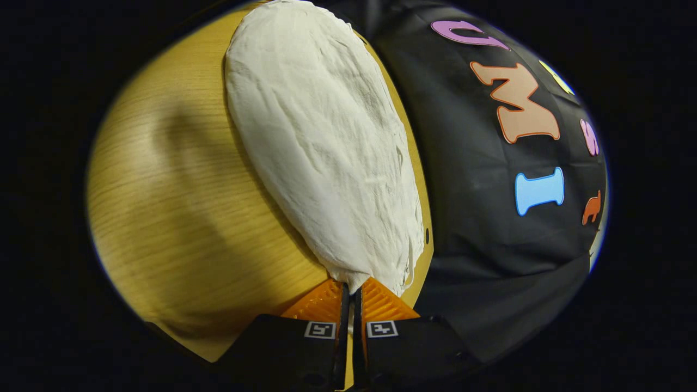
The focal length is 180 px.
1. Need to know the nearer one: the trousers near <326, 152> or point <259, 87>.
Point <259, 87> is closer.
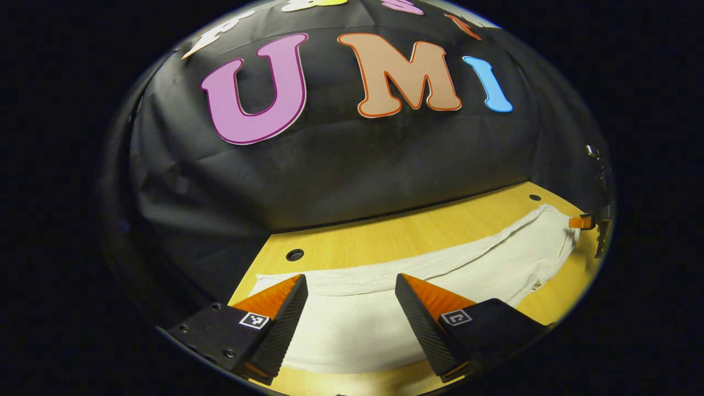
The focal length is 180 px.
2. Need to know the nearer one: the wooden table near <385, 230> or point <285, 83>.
Point <285, 83> is closer.
